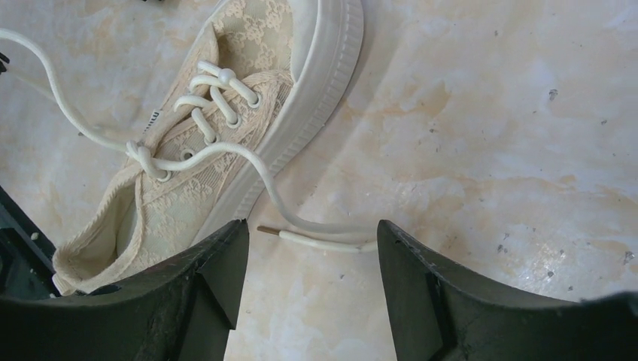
> In the direction the gripper is pointing, how far off is the sneaker? Measure in inches. Digits only.
3
> Verify: TCP axis passes within 0.7 inches of the sneaker. True or false?
False.
